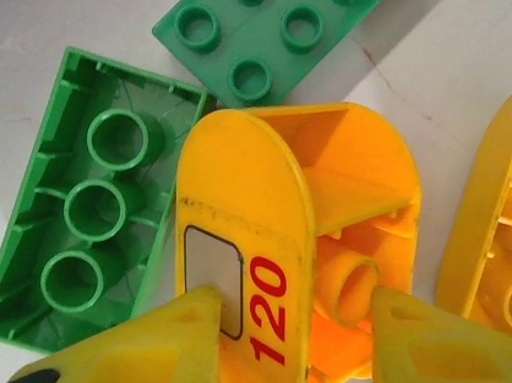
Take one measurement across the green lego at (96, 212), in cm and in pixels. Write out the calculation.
Physical span ≈ 3.2 cm
Edges: (21, 188), (167, 236)
Apparent span = sqrt((167 - 21)^2 + (236 - 188)^2) = 154 px
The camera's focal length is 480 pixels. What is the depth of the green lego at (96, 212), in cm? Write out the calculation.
Depth = focal length * physical span / apparent span = 480 * 3.2 / 154 = 10.0 cm
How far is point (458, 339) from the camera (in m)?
0.071
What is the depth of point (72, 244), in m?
0.110
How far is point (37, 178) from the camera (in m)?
0.102
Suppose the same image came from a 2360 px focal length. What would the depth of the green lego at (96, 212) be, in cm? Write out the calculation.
Depth = focal length * physical span / apparent span = 2360 * 3.2 / 154 = 49.0 cm
